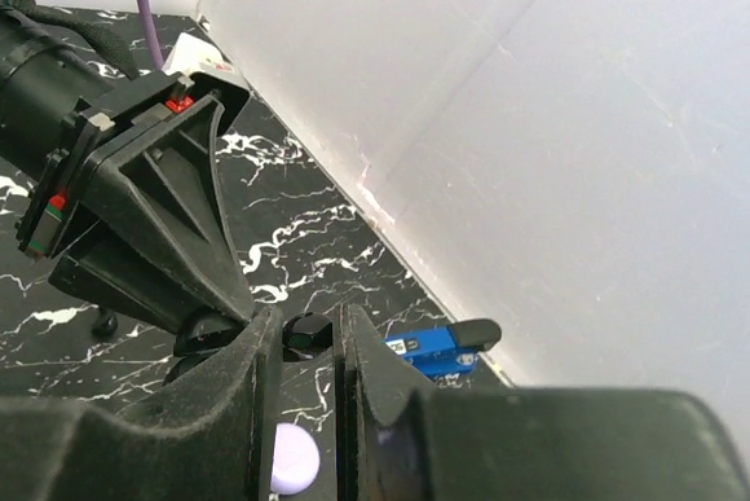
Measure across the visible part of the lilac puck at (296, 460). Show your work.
Physical size ≈ 4.5 cm
Edges: (293, 494), (300, 428)
Size in the image = √((300 − 293)² + (494 − 428)²) = 66 px
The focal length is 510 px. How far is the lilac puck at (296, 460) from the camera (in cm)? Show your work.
Distance = focal length × physical size / size in the image = 510 × 4.5 / 66 = 34.8 cm
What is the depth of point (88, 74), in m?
0.223
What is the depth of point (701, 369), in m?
0.465
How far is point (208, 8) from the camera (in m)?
0.736
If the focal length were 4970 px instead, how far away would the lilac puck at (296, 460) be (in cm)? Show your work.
Distance = focal length × physical size / size in the image = 4970 × 4.5 / 66 = 338.9 cm
